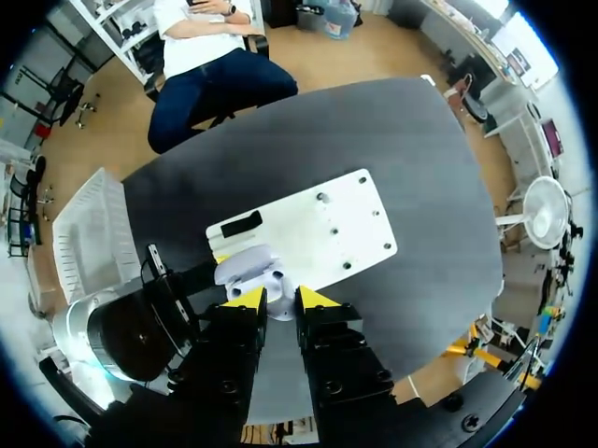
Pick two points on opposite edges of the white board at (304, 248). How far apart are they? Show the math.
Physical size ≈ 15.9 cm
Edge pixels: (286, 197), (319, 288)
Apparent size = sqrt((319 - 286)^2 + (288 - 197)^2) = 97 px
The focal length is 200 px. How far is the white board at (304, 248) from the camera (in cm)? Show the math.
Depth = focal length * physical size / apparent size = 200 * 15.9 / 97 = 32.8 cm
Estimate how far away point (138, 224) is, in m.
0.32
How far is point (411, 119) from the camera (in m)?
0.34
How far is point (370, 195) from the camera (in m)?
0.32
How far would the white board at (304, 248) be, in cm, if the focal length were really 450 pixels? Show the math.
Depth = focal length * physical size / apparent size = 450 * 15.9 / 97 = 73.8 cm
